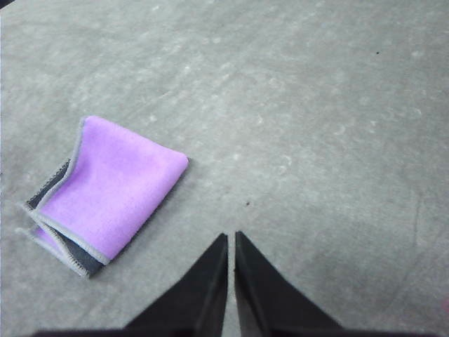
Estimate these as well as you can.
Query: need width of the cloth
1: 3.5 centimetres
2: 13.2 centimetres
3: 6.8 centimetres
4: 1.8 centimetres
Result: 2: 13.2 centimetres
